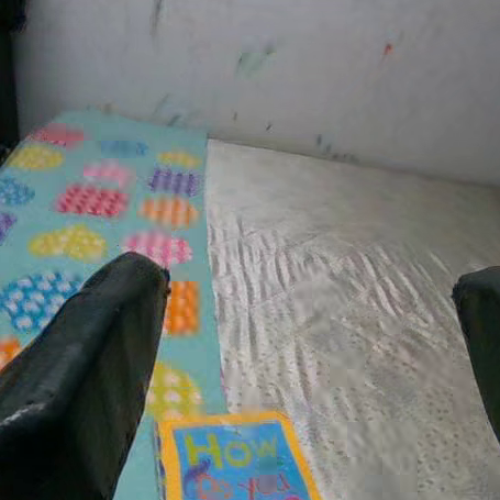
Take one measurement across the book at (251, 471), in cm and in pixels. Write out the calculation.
Actual span ≈ 14.9 cm
Opposite edges: (164, 478), (308, 468)
Span in pixels = √((308 − 164)² + (478 − 468)²) = 144 px
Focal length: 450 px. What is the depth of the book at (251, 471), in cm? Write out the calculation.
Depth = focal length × actual span / span in pixels = 450 × 14.9 / 144 = 46.6 cm
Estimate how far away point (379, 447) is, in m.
0.528
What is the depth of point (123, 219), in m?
0.847
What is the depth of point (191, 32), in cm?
128.0
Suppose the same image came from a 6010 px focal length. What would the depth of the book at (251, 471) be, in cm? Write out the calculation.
Depth = focal length × actual span / span in pixels = 6010 × 14.9 / 144 = 621.9 cm
